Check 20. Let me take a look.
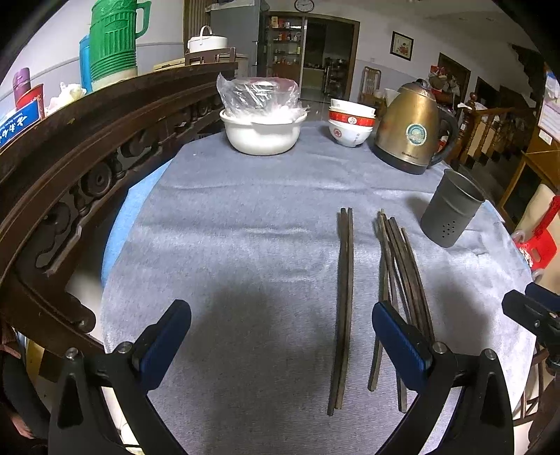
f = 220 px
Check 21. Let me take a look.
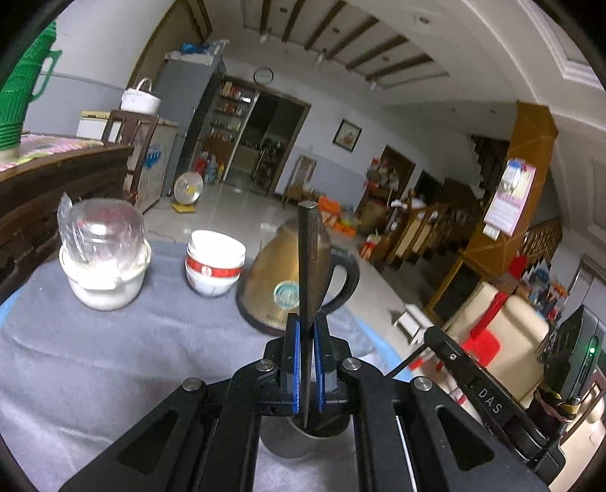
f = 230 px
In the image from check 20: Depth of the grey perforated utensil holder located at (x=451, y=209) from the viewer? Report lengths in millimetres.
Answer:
approx. 228 millimetres
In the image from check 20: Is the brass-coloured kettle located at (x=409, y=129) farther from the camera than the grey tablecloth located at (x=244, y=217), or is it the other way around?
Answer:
the brass-coloured kettle
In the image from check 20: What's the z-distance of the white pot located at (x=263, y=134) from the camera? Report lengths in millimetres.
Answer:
approx. 367 millimetres
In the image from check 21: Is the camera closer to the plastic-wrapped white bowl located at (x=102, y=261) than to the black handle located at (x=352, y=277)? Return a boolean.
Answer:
true
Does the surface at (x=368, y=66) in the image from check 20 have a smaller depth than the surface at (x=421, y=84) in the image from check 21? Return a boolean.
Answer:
false
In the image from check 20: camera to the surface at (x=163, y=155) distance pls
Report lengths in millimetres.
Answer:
approx. 411 millimetres
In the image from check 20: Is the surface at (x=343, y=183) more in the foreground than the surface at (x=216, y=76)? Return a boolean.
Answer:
true
